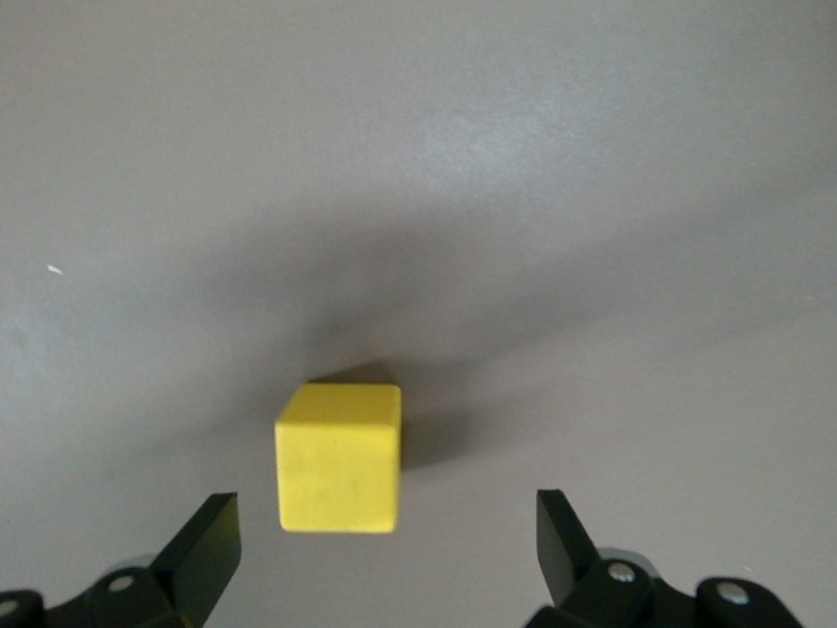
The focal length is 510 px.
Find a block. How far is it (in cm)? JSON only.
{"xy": [339, 458], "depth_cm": 20.8}
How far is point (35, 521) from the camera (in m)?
0.271
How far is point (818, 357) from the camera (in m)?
0.245
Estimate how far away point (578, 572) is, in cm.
11.1
